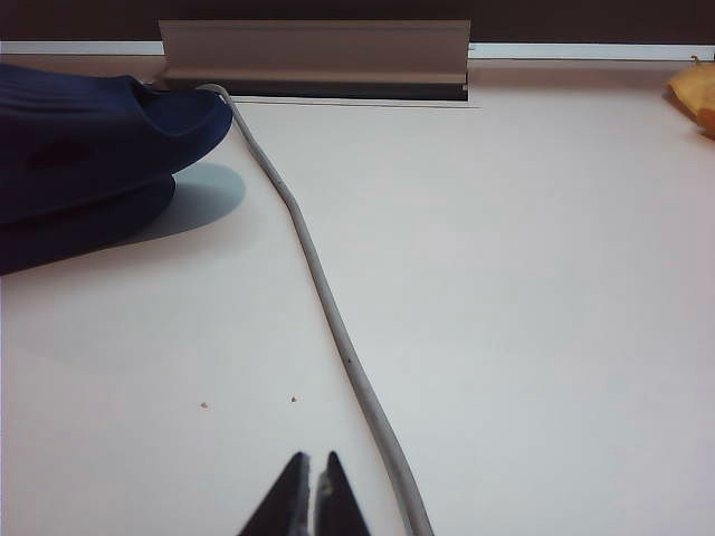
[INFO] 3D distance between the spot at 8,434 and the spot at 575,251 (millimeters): 321
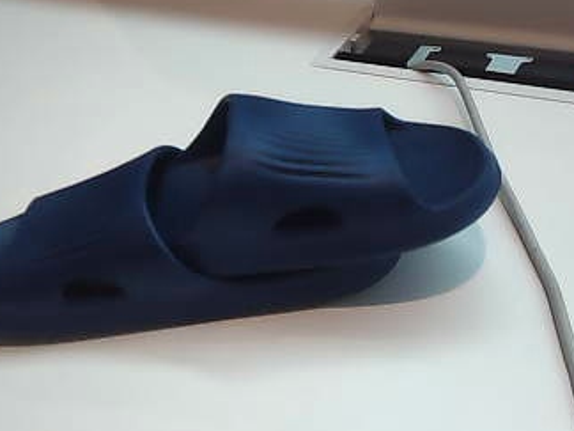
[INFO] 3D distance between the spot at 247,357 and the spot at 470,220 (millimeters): 141
